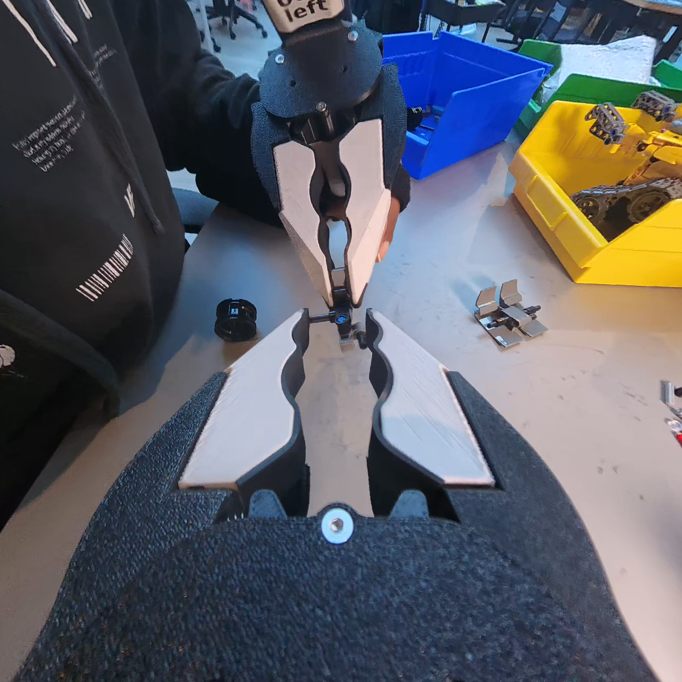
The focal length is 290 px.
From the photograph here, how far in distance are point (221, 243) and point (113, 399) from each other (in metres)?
0.182

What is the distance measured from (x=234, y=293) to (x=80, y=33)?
0.172 meters

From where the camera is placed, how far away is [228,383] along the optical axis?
0.293 ft

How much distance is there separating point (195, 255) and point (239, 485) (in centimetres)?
27.9

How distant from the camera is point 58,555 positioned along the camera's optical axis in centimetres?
14.9

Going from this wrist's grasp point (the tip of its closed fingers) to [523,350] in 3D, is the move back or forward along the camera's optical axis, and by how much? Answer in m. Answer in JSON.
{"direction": "forward", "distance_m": 0.104}

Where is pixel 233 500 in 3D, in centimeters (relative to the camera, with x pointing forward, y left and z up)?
(6.1, 2.3, -3.4)

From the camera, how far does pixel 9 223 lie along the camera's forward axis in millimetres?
131

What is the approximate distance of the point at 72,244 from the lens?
0.157 m

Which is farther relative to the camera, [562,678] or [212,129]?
[212,129]

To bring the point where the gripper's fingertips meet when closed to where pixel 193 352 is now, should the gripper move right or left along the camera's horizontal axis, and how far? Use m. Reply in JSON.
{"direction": "left", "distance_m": 0.116}

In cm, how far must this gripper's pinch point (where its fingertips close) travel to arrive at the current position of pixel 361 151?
9.2

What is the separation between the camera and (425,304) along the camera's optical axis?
0.276 metres

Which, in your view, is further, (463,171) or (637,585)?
(463,171)

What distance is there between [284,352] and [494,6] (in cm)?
244.3

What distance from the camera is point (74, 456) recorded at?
0.176 m

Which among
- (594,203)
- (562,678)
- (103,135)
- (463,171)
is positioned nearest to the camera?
(562,678)

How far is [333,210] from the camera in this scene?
226 millimetres

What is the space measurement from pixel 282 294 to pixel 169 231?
0.113m

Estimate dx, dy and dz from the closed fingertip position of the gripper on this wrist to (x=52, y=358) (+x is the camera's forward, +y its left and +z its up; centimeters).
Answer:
(-0.1, 15.3, -2.4)

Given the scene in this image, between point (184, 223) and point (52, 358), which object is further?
point (184, 223)

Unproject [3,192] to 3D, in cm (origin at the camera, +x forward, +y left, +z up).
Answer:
(12.8, 15.1, 6.6)

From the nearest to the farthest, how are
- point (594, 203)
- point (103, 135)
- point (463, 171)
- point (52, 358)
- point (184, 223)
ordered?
point (52, 358) < point (103, 135) < point (594, 203) < point (184, 223) < point (463, 171)

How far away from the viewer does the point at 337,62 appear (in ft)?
0.529

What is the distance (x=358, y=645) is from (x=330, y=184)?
0.227 m

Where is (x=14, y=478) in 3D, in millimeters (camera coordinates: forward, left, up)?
(158, 180, -76)

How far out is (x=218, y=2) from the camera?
314.1cm
